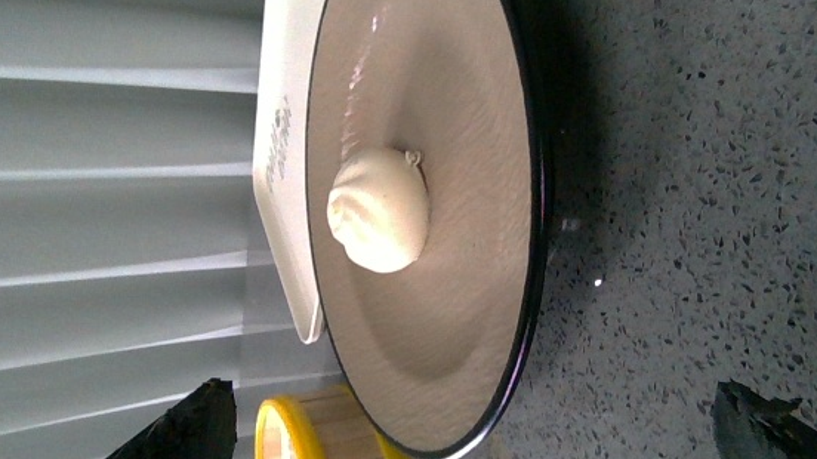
In reality, the bun at pixel (378, 212) is 4.6 centimeters wide.
A string stretched from the plate at pixel (441, 80) to the bun at pixel (378, 212) would measure 6.1 centimeters.
Measured from the camera, the plate at pixel (441, 80) is 24.5 centimeters away.
Comparing how far the bun at pixel (378, 212) and the tray at pixel (281, 125) are from the camera, the farther is the tray.
